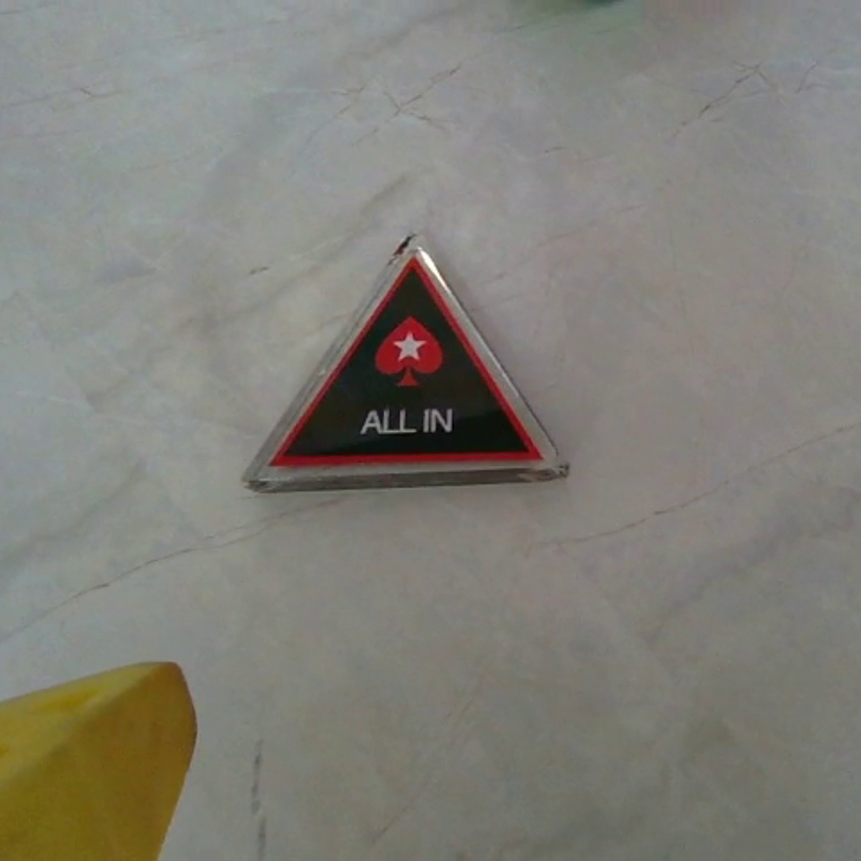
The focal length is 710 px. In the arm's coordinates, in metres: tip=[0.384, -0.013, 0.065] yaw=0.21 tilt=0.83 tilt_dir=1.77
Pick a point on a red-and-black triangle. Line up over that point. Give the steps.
Red-and-black triangle: pixel (409, 388)
Where the gripper would land: (538, 701)
Error right in the image ≈ -0.028 m
Error up in the image ≈ 0.065 m
Image right, in the arm's axes = (cos(yaw), sin(yaw)) = (cos(0.21), sin(0.21)) = (0.978, 0.208)
Image up, in the arm's axes = (-sin(yaw), cos(yaw)) = (-0.208, 0.978)
Move = error right × image right + error up × image up = -0.028 × (0.978, 0.208) + 0.065 × (-0.208, 0.978) = (-0.041, 0.058) m
Target = tip + move = (0.384, -0.013) + (-0.041, 0.058) = (0.343, 0.045) m
Distance to move = √((-0.041)² + 0.058²) = 0.071 m
Already lined up (within 0.02 m)? 0.071 ≥ 0.02, so no
